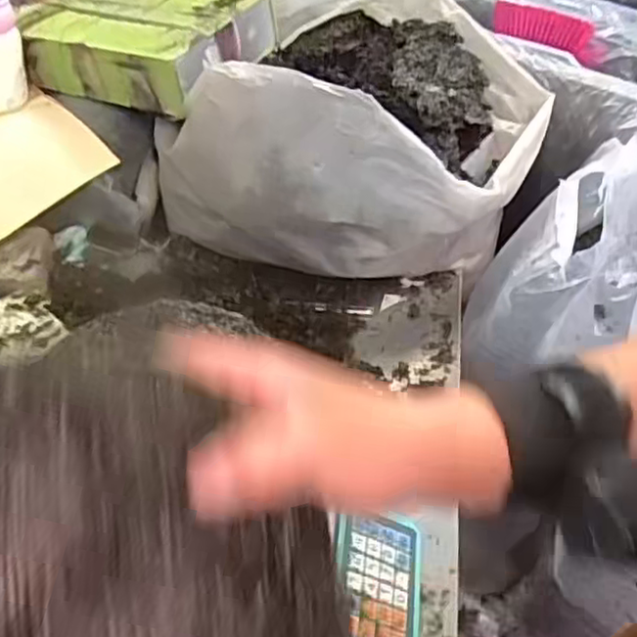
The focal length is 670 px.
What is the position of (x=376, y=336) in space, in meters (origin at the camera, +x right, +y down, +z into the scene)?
(0.079, 0.024, 0.894)

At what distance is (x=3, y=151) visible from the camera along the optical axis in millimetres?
951

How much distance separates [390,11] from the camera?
3.774ft

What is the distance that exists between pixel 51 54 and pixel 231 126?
40.9cm

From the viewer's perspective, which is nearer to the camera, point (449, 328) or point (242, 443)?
point (242, 443)

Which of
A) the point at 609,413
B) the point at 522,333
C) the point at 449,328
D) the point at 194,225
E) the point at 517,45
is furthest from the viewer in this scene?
the point at 517,45

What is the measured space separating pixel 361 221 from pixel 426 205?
0.082 metres

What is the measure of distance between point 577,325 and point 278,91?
512mm

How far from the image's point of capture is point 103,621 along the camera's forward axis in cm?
21.4

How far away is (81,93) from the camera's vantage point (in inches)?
42.13

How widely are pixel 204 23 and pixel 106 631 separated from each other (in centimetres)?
97.0

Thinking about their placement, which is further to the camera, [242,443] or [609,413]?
[609,413]

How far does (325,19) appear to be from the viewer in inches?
44.77

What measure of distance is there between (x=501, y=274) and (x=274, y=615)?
2.712ft

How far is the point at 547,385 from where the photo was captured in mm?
301

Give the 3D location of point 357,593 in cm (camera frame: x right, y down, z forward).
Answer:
(3.5, 23.9, 58.0)

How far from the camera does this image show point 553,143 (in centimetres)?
106.7

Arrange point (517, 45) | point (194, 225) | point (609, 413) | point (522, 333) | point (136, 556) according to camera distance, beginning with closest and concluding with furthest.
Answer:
1. point (136, 556)
2. point (609, 413)
3. point (522, 333)
4. point (194, 225)
5. point (517, 45)

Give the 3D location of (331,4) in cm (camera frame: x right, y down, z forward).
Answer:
(2.4, -53.9, 114.9)

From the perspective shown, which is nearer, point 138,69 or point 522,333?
point 522,333

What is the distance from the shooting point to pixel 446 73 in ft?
3.274

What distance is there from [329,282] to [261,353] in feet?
2.229

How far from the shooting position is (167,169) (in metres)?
0.960
